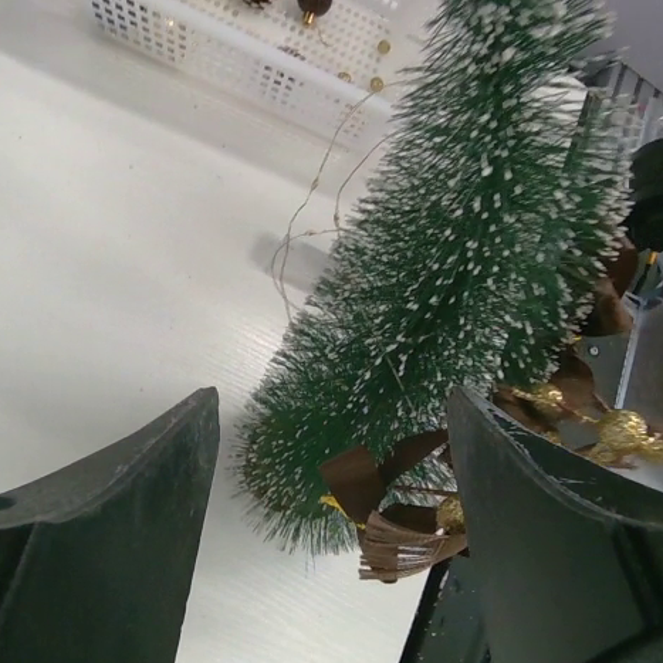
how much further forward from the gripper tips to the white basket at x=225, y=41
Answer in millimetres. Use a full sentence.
The gripper's remaining advance to be level with the white basket at x=225, y=41 is 357 millimetres.
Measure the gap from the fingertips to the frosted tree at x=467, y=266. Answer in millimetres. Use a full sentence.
The frosted tree at x=467, y=266 lies roughly 58 millimetres from the fingertips.
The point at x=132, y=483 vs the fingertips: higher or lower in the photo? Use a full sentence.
In the photo, the point at x=132, y=483 appears lower than the fingertips.
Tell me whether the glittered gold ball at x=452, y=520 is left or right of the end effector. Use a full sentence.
Aligning the TCP with the glittered gold ball at x=452, y=520 requires a shift to the right.
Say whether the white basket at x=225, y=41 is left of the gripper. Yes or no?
Yes.
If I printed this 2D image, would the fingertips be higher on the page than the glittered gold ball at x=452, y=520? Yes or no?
Yes.
